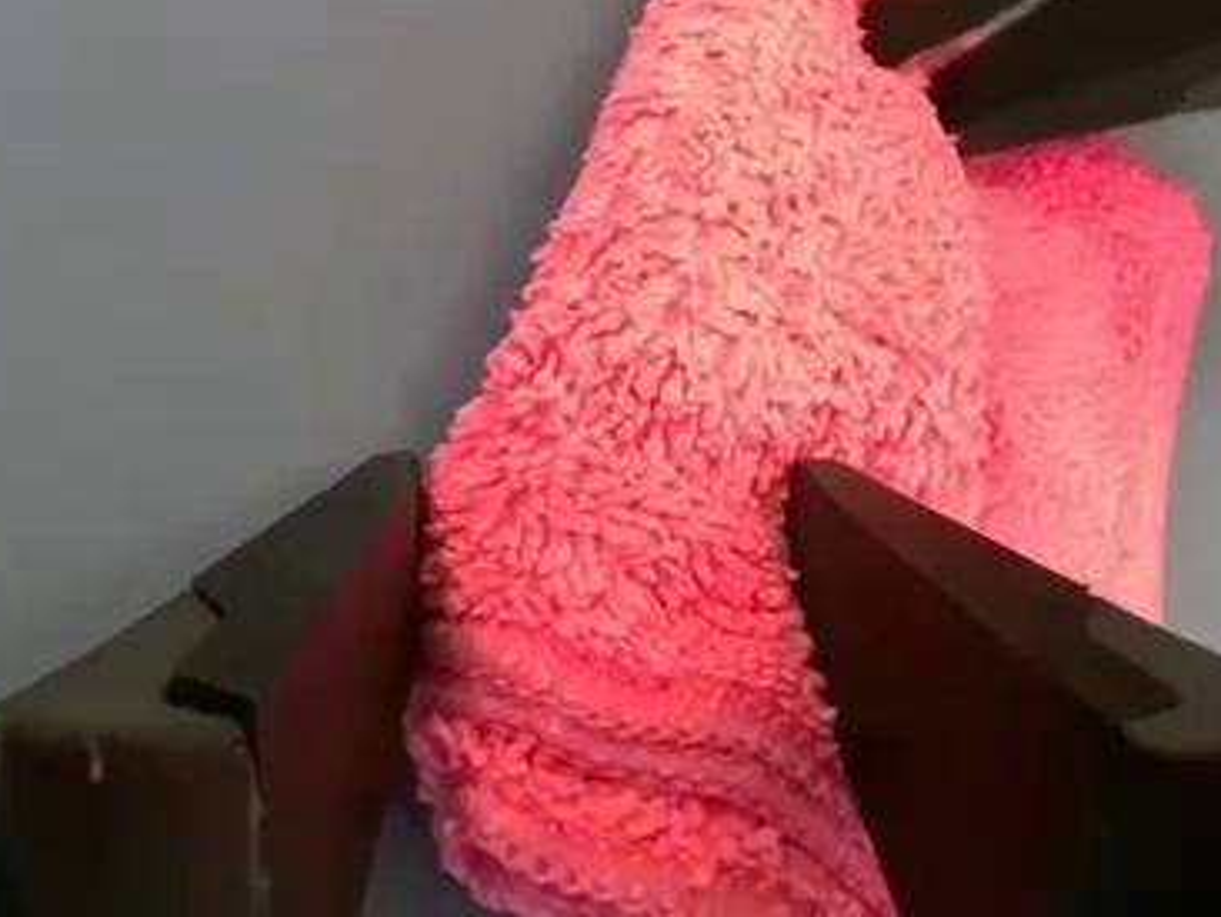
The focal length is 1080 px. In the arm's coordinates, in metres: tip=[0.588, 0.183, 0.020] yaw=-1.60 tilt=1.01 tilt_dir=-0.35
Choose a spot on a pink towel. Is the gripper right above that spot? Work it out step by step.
Pink towel: pixel (825, 295)
Spot straight below the gripper: (600, 505)
Offset right in the picture ≈ 0.021 m
Offset up in the picture ≈ 0.025 m
Picture right, in the arm's axes = (cos(yaw), sin(yaw)) = (cos(-1.60), sin(-1.60)) = (-0.029, -1.000)
Picture up, in the arm's axes = (-sin(yaw), cos(yaw)) = (1.000, -0.029)
Move = offset right × picture right + offset up × picture up = 0.021 × (-0.029, -1.000) + 0.025 × (1.000, -0.029) = (0.024, -0.022) m
Goal = tip + move = (0.588, 0.183) + (0.024, -0.022) = (0.612, 0.161) m
Distance to move = √(0.024² + (-0.022)²) = 0.033 m
Lined up (within 0.02 m)? 0.033 ≥ 0.02, so no
